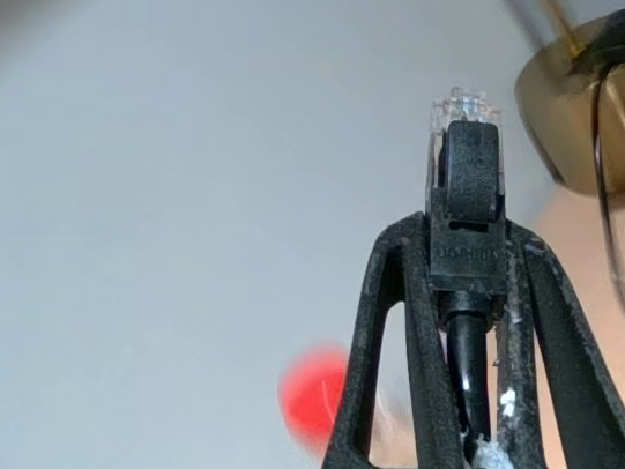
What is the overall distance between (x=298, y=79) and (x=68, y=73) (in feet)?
0.542

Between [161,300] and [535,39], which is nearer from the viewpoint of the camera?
[161,300]

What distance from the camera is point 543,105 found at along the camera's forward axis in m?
0.648

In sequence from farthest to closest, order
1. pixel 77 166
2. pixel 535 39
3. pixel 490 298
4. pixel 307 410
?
pixel 535 39
pixel 77 166
pixel 307 410
pixel 490 298

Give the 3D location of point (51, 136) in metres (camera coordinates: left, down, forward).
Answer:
(0.154, -0.057, 0.463)

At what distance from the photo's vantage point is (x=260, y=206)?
542mm

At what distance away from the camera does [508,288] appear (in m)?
0.109

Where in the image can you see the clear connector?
(460, 111)

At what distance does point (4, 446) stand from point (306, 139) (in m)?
0.287

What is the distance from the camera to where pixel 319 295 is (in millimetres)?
570

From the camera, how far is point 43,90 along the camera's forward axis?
0.461m

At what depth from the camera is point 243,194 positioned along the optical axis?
1.754 ft

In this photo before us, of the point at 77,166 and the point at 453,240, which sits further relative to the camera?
the point at 77,166

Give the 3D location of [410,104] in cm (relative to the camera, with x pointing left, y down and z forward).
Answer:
(-8.1, -10.8, 62.5)

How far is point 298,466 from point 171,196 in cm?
22.0

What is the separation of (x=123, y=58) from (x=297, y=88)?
129mm

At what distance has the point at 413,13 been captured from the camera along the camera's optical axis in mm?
628

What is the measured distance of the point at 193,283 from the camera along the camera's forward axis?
512 millimetres
